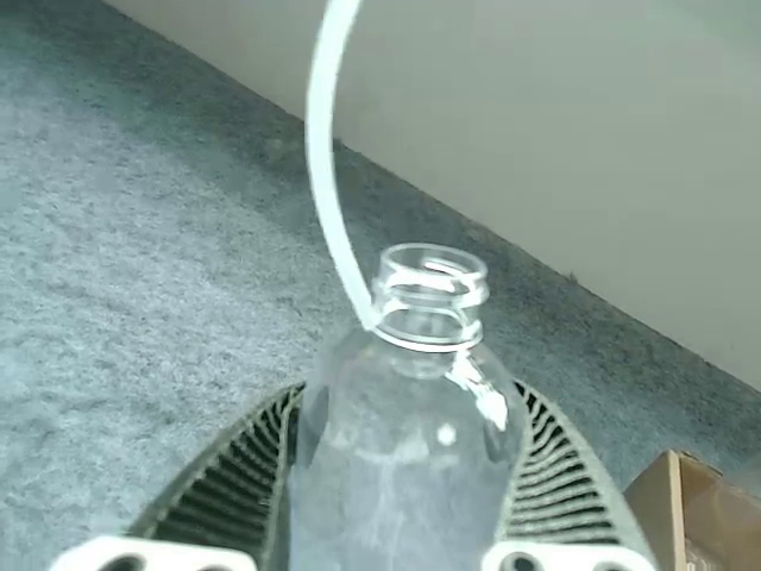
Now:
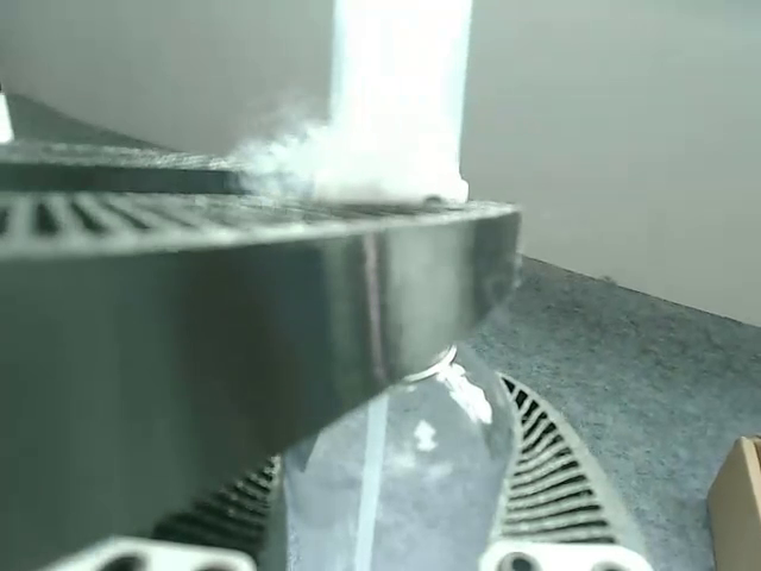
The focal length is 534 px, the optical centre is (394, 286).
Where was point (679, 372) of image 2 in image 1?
[618, 379]
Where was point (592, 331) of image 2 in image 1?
[547, 322]
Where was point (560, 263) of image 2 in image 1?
[530, 251]
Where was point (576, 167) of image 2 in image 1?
[571, 160]
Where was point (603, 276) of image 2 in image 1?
[568, 273]
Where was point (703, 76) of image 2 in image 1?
[716, 102]
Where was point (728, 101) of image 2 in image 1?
[732, 133]
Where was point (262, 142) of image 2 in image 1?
hidden
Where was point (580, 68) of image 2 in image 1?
[604, 61]
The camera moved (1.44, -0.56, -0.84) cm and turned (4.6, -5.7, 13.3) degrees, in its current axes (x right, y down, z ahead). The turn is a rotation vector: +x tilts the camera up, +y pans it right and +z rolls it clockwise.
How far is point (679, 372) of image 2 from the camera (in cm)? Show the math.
Same point in image 1: (618, 379)
Lens distortion: small
Without the rotation = (618, 379) rotated by (-4.6, 5.7, -13.3) degrees = (709, 365)
Parallax in x = 709 - 679 = 30 px
Pixels from centre = 709 - 394 = 315 px
Depth = (focal length * move right - pixels from centre * move ahead) / parallax = (534 * 1.44 - 315 * (-0.84)) / 30 = (768.96 - (-264.6)) / 30 = 1033.56 / 30 = 34.5 cm
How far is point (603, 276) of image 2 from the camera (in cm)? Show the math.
Same point in image 1: (568, 273)
Lens distortion: small
Without the rotation = (568, 273) rotated by (-4.6, 5.7, -13.3) degrees = (625, 268)
Parallax in x = 625 - 603 = 22 px
Pixels from centre = 625 - 394 = 231 px
Depth = (focal length * move right - pixels from centre * move ahead) / parallax = (534 * 1.44 - 231 * (-0.84)) / 22 = (768.96 - (-194.04)) / 22 = 963 / 22 = 43.8 cm
